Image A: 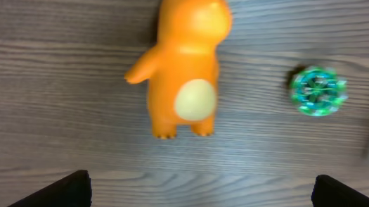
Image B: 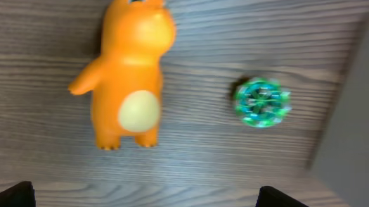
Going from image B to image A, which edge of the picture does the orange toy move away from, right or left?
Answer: left
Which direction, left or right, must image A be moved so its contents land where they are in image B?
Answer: left
